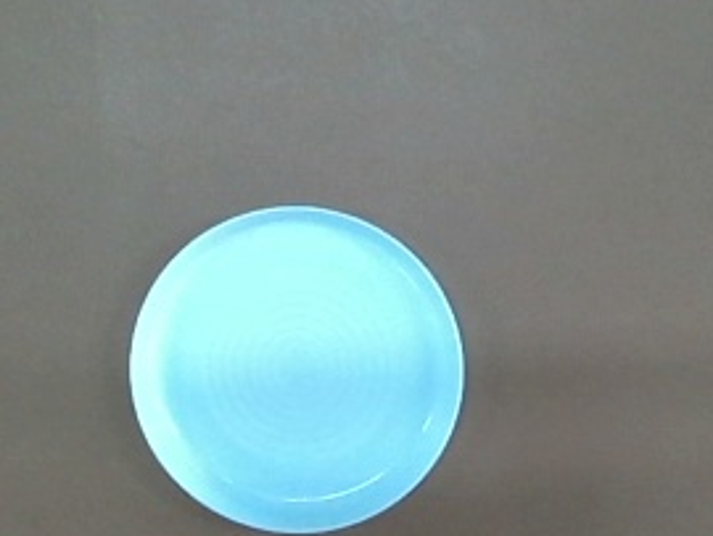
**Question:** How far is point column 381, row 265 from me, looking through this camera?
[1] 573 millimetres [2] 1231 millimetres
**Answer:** 1

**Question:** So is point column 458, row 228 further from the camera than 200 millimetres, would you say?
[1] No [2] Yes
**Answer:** 2

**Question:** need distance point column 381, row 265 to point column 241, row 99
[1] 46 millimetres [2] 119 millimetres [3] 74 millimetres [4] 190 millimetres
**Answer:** 2

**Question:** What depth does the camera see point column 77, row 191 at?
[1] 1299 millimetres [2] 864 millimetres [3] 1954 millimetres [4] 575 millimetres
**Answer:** 4

